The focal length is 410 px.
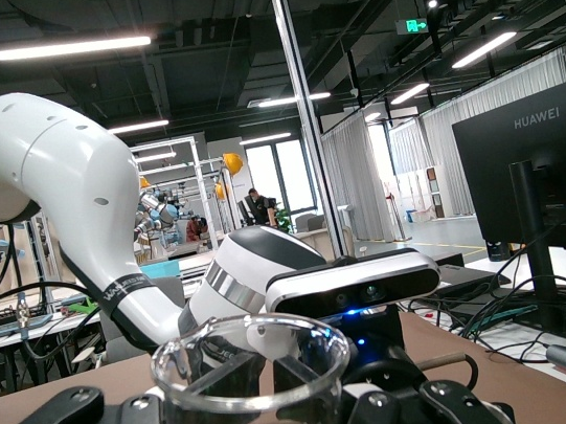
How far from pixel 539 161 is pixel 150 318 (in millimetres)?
792

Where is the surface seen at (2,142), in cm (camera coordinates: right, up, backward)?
(-28.9, 7.1, -42.4)

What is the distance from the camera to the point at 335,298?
0.639 ft

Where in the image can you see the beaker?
[254,385]

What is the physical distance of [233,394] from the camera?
123 millimetres

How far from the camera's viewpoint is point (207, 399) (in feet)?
0.32

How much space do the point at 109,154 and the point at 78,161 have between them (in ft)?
0.10

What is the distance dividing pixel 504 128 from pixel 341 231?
1.969ft

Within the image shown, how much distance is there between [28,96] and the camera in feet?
1.51

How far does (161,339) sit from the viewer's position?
355 mm

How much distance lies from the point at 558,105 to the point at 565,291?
14.30 inches

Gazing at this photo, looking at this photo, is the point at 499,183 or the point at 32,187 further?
the point at 499,183

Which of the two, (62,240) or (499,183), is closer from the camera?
(62,240)

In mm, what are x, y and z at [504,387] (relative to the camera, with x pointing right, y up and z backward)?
(333, -264, -592)

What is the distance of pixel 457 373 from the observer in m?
0.67

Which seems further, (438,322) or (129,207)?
(438,322)

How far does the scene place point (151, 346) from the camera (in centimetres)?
36.2

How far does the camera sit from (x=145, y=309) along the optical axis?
1.212 feet
